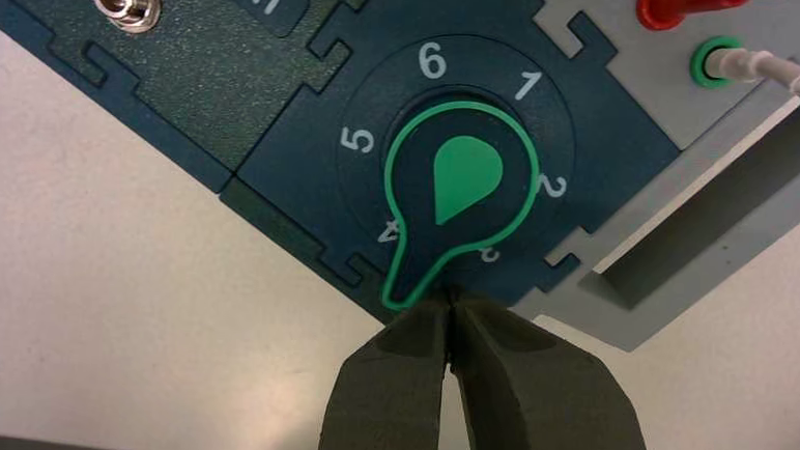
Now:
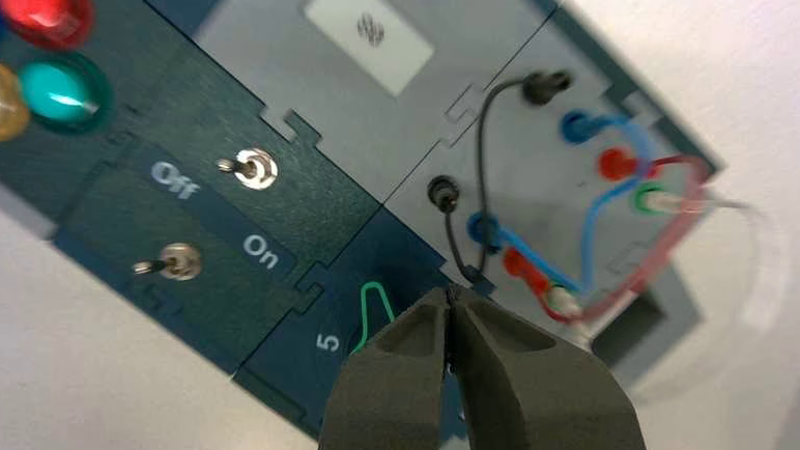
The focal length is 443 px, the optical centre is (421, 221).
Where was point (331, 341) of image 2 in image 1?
[362, 138]
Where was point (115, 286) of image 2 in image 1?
[33, 48]
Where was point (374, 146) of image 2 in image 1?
out of view
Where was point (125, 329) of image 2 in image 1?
[97, 177]
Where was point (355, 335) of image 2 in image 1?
[400, 129]
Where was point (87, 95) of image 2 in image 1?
out of view
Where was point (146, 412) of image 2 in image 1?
[134, 282]
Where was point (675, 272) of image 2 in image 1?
out of view
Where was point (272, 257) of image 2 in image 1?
out of view
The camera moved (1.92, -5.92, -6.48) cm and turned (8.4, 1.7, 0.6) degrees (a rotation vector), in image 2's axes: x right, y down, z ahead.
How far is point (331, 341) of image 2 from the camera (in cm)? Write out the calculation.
Match in image 1: (362, 138)
Lens distortion: small
With the camera's turn undone = (362, 138) rotated by (-8.4, -1.7, -0.6) degrees = (349, 204)
Shift in y = 204 - 341 = -137 px
Pixels from centre = 204 - 221 = -17 px
Depth = (focal length * move down - pixels from centre * move ahead) / shift = (443 * (-5.92) - (-17) * (-6.48)) / (-137) = (-2622.56 - 110.16) / (-137) = -2732.72 / (-137) = 19.9 cm
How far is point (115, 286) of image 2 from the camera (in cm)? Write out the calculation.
Match in image 1: (33, 48)
Lens distortion: small
With the camera's turn undone = (33, 48) rotated by (-8.4, -1.7, -0.6) degrees = (26, 120)
Shift in y = 120 - 286 = -166 px
Pixels from centre = 120 - 221 = -101 px
Depth = (focal length * move down - pixels from centre * move ahead) / shift = (443 * (-5.92) - (-101) * (-6.48)) / (-166) = (-2622.56 - 654.48) / (-166) = -3277.04 / (-166) = 19.7 cm
